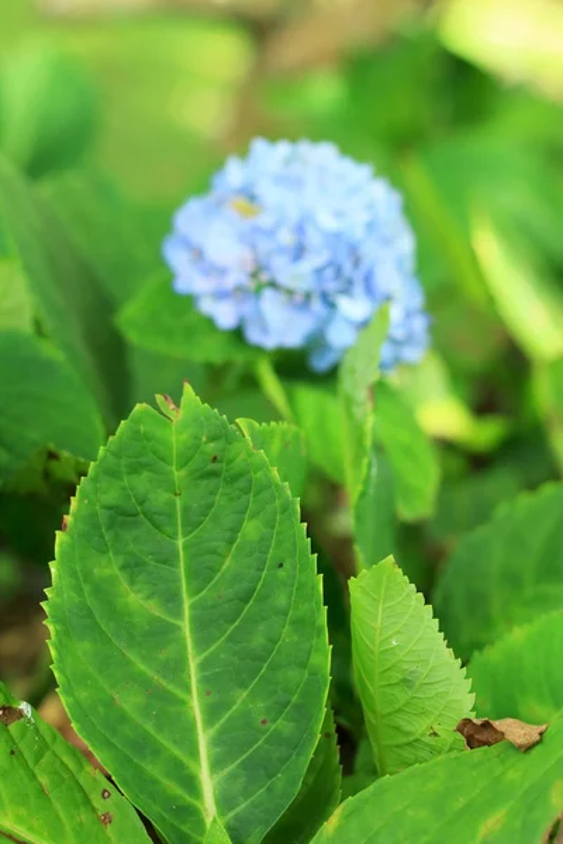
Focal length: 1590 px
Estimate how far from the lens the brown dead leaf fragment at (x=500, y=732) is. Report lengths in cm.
Maybe 56.0 centimeters.

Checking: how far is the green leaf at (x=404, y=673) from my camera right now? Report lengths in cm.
58.3 centimeters.

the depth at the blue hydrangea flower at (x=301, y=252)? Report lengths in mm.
It's roughly 751 millimeters from the lens.

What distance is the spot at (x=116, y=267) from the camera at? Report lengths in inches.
Depth: 36.5 inches.

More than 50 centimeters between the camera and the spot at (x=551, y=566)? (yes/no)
yes

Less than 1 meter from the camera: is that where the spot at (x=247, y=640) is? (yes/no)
yes

